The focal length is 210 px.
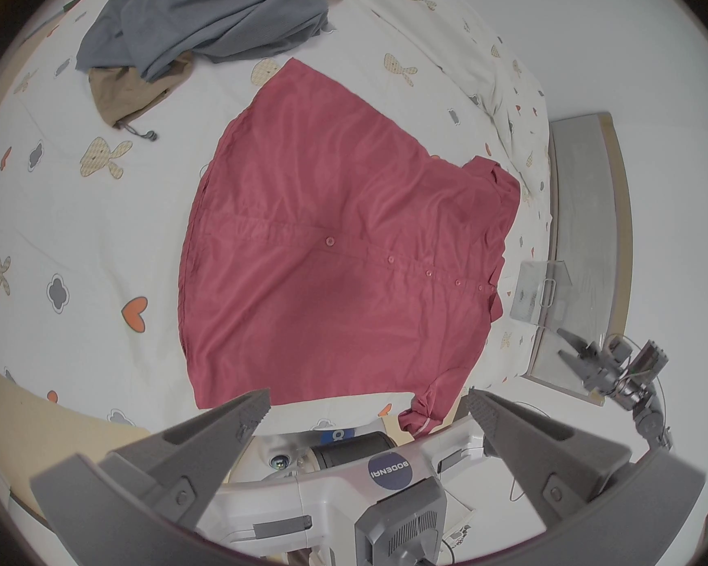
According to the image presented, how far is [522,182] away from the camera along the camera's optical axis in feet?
1.873

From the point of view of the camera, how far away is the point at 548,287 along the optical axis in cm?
50.7

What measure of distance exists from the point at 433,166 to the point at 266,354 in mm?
373

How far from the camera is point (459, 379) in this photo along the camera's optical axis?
45.5 cm

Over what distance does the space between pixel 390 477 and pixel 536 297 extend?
658 millimetres

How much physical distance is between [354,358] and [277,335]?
127 millimetres

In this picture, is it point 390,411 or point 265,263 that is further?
point 390,411

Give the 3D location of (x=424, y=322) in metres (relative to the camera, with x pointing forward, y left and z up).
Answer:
(0.385, -0.133, -0.075)

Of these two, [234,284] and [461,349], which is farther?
[461,349]

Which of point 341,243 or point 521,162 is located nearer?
point 341,243

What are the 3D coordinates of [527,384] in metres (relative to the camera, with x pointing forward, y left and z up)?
(0.826, -0.905, -0.530)

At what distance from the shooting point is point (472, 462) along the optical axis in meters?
0.374

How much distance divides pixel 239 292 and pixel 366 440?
1.338 ft

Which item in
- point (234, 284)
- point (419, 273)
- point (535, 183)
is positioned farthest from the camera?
point (535, 183)

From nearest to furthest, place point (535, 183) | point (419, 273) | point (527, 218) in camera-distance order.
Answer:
point (419, 273) < point (535, 183) < point (527, 218)

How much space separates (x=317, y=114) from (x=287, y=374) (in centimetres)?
36.2

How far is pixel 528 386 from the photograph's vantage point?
2.659 feet

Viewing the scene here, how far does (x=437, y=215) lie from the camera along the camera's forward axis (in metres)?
0.351

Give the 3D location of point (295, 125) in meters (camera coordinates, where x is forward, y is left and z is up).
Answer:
(0.235, 0.079, 0.207)

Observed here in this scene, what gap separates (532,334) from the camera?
2.486 ft

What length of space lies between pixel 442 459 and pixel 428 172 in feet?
1.816

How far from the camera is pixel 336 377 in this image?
31.2cm

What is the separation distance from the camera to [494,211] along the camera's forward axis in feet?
1.282
